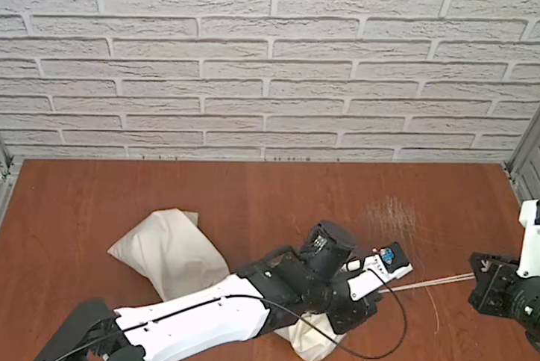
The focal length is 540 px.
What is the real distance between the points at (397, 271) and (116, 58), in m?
0.679
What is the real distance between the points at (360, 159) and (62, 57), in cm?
69.3
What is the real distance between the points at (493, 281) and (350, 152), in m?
0.684
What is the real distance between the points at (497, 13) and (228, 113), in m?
0.544
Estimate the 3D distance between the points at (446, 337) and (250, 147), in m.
0.575
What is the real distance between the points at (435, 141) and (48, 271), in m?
0.880
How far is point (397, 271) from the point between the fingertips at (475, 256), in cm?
10.2
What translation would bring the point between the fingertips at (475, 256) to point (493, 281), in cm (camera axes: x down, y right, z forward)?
2.0, -2.7, -10.5
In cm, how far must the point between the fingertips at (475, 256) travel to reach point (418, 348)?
29.9
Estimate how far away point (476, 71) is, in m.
1.086
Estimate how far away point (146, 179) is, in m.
1.206
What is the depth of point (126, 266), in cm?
103.2
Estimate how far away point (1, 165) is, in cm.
124.4
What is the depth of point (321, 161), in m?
1.271
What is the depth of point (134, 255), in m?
1.003
